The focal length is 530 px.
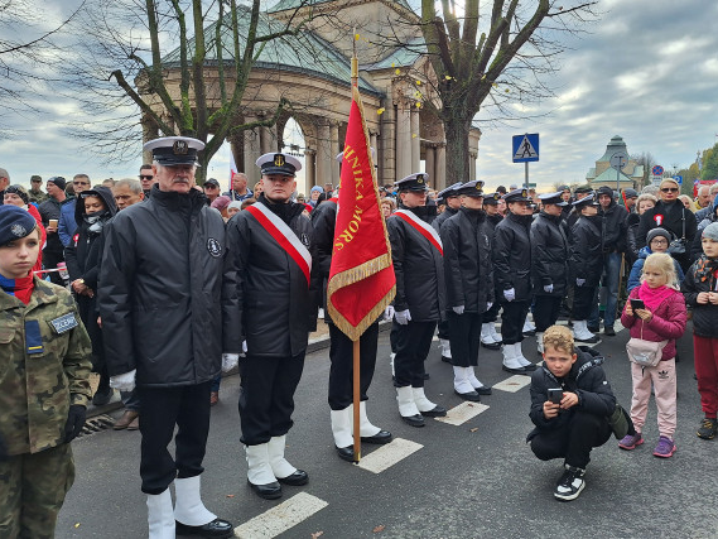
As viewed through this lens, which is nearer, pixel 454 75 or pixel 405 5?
pixel 454 75

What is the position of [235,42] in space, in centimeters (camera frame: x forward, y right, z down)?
(1393, -325, -597)

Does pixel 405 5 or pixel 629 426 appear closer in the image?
pixel 629 426

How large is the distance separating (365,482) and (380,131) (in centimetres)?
2926

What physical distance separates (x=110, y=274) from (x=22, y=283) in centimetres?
50

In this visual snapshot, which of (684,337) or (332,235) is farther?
(684,337)

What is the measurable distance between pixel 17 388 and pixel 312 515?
1.99 meters

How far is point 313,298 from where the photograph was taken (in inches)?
166

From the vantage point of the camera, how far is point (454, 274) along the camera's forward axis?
18.8 feet

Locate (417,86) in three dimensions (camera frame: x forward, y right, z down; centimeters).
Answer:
(1185, 130, -409)

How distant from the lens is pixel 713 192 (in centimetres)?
952

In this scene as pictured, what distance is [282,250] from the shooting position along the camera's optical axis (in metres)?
3.87

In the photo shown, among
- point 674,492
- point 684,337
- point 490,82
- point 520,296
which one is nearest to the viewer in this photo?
point 674,492

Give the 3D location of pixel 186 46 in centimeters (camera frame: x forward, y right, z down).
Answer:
(1318, -429, -555)

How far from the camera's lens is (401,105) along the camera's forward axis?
3109 cm

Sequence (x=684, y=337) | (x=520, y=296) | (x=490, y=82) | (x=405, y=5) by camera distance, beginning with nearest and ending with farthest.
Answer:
(x=520, y=296) < (x=684, y=337) < (x=490, y=82) < (x=405, y=5)

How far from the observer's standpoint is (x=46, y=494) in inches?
103

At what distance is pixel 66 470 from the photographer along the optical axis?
8.86 feet

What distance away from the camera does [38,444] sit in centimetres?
249

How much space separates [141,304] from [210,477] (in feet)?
5.53

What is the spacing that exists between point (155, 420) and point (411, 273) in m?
2.85

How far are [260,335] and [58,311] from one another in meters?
1.45

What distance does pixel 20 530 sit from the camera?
2594 mm
